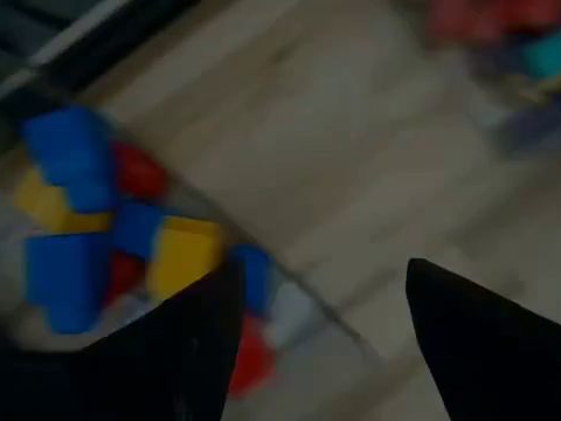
To move the red block seen at column 143, row 176 onto the spot where the yellow block seen at column 41, row 200 is, which way and how far in camera left/right, up/down and forward/back?
a: 5.8 cm left, then 1.6 cm down, then 1.3 cm back
b: 5.8 cm right, then 1.6 cm down, then 1.3 cm back
a
Seen from the wrist camera, is moving the yellow block seen at column 41, row 200 toward the blue block seen at column 139, row 216 a move to the right or to the left?
a: left
b: right
b
I'm curious, is the red block seen at column 143, row 176 narrower than 5 cm?
a: Yes
b: No
a
